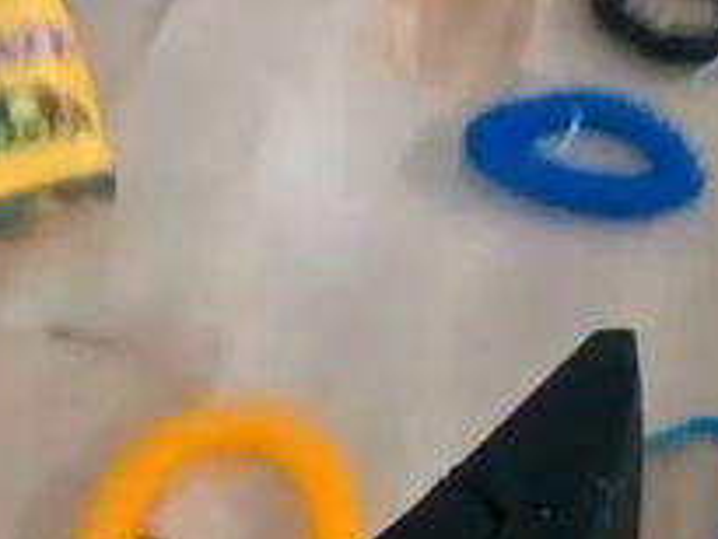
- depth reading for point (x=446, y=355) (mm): 251
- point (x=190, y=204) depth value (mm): 265
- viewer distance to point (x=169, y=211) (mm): 263
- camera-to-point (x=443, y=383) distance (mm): 247
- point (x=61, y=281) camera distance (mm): 251
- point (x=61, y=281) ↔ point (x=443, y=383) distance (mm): 80
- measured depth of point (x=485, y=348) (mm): 253
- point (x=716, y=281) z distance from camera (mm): 270
